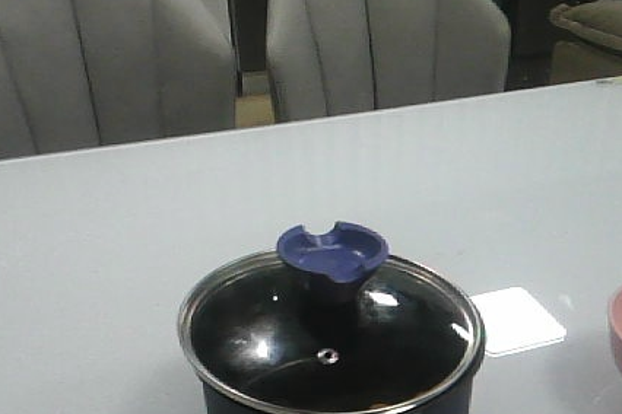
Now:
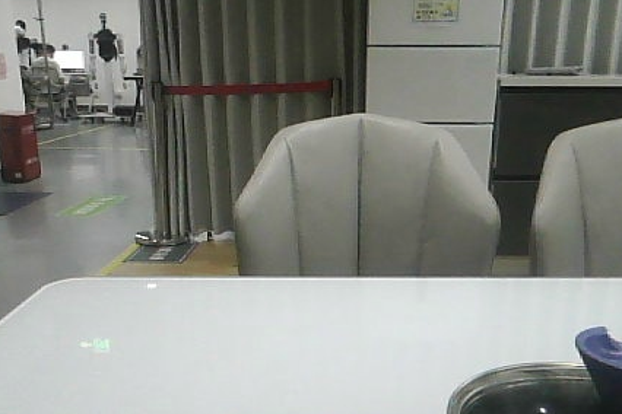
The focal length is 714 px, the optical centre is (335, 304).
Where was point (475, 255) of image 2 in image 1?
[216, 94]
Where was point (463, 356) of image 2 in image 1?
[207, 226]
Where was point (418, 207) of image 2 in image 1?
[147, 47]
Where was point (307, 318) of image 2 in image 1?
[40, 207]
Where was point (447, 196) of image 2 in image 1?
[176, 32]
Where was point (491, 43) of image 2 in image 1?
out of view
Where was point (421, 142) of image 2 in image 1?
out of view
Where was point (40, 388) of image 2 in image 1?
out of view
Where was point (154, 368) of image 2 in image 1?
out of view
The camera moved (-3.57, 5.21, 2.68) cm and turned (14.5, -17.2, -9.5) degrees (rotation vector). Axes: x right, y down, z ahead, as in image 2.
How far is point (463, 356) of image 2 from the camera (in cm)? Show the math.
Same point in image 1: (207, 226)
Lens distortion: small
Corrected for the turn = (207, 226) rotated by (-14.5, 17.2, 9.5) degrees = (423, 406)
Shift in y = 406 − 356 = 50 px
Pixels from centre = 406 − 304 = 102 px
Depth = (focal length × move down − pixels from centre × move ahead) ÷ shift = (714 × 5.21 − 102 × 2.68) ÷ 50 = (3719.94 − 273.36) ÷ 50 = 3446.58 ÷ 50 = 68.9 cm
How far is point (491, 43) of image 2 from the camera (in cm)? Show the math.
Same point in image 1: out of view, so can't triangulate
Depth ≈ 303.7 cm
